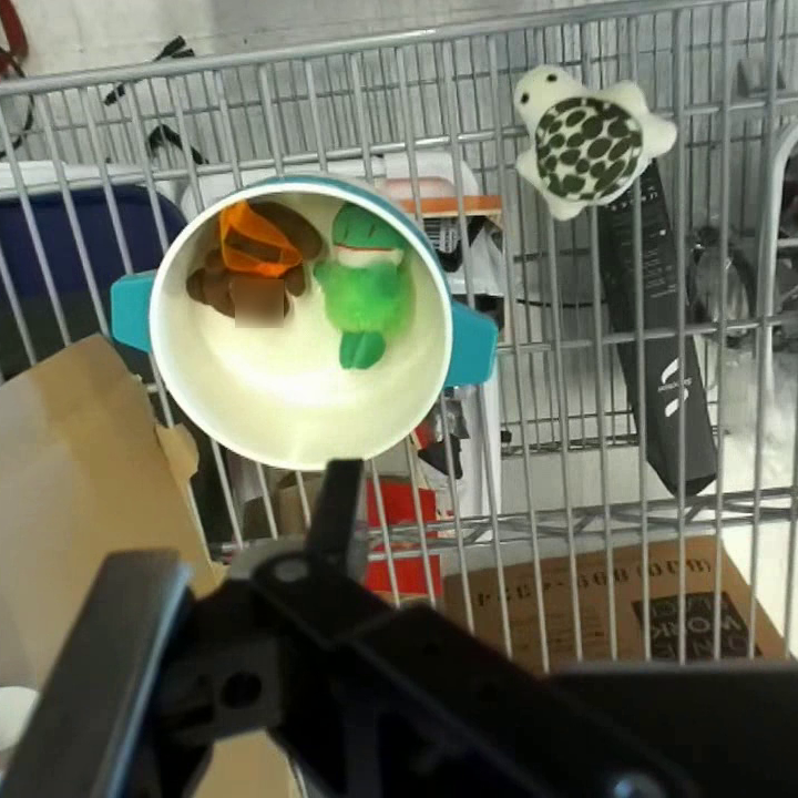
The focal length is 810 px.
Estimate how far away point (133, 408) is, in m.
0.399
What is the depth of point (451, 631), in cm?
9.5
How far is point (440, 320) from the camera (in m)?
0.336
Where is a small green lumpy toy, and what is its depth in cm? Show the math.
Pixel: (362, 275)
Edge pixels: (321, 288), (409, 282)
Apparent span = √((409 - 321)² + (288 - 282)²) = 88 px
Real span ≈ 4.0 cm
Depth = focal length · real span / apparent span = 810 · 4.0 / 88 = 36.8 cm
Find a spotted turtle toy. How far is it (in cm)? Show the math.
Pixel: (600, 136)
Edge pixels: (525, 74), (628, 186)
Apparent span = √((628 - 525)² + (186 - 74)²) = 152 px
Real span ≈ 6.7 cm
Depth = focal length · real span / apparent span = 810 · 6.7 / 152 = 35.7 cm
